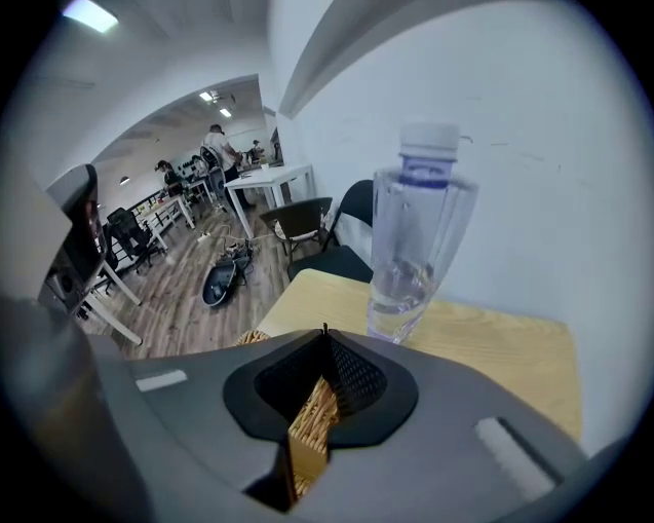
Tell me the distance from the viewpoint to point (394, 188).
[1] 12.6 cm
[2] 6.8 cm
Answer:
2
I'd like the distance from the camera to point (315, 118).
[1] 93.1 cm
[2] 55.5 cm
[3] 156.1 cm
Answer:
1
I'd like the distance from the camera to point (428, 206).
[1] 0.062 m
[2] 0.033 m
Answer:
1
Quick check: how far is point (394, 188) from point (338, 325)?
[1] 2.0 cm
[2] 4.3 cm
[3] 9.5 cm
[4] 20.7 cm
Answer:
4
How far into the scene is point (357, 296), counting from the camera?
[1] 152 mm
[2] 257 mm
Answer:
2
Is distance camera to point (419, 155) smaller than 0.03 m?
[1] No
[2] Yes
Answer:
1
